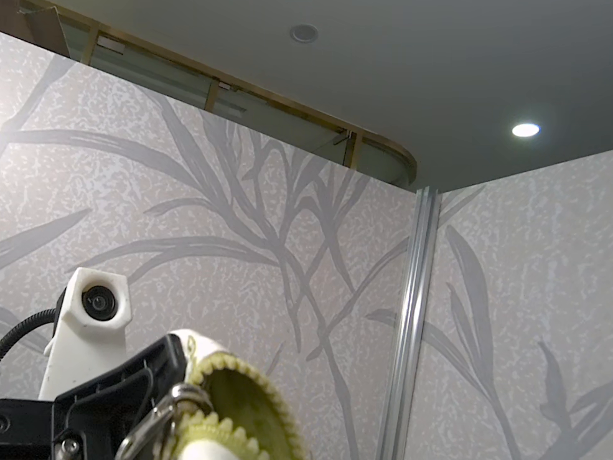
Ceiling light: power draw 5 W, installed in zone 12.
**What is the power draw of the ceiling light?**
The ceiling light's power draw is 5 W.

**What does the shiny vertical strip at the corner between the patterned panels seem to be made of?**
It seems to be made of metal.

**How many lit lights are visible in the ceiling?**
One

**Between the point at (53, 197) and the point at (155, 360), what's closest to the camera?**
The point at (155, 360).

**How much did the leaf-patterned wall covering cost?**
Can't tell from the photo

